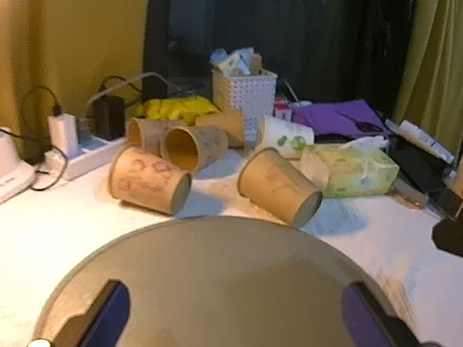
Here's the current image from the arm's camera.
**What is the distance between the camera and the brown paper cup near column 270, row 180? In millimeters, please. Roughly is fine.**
348mm

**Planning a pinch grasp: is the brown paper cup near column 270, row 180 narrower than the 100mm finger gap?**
yes

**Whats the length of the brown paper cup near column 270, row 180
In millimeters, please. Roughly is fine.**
97mm

